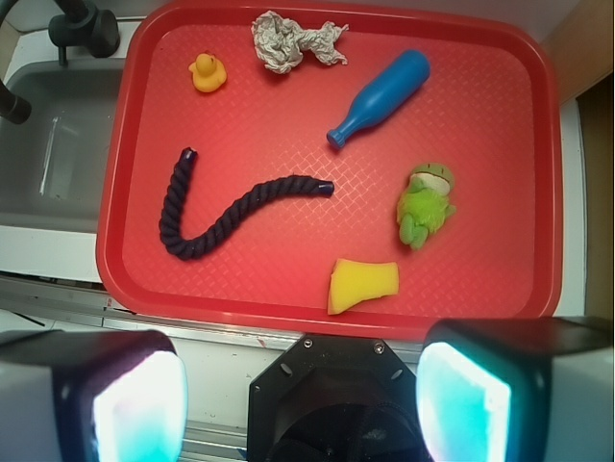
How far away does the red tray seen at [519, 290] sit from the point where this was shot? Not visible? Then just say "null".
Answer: 278 millimeters.
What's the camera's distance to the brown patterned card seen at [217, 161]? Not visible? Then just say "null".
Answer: null
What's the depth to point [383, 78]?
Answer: 279 millimeters.
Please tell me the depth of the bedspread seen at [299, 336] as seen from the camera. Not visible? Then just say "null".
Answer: null
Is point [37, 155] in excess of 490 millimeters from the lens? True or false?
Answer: False.
